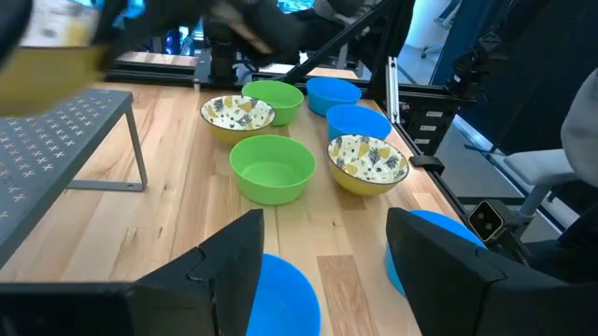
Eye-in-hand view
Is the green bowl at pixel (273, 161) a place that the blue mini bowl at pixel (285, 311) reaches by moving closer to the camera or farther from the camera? farther
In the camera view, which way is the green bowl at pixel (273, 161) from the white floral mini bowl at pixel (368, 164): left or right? left
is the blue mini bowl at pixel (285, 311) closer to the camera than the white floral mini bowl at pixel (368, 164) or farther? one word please closer
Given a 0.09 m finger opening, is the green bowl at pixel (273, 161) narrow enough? nope
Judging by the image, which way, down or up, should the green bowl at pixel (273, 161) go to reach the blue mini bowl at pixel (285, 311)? down
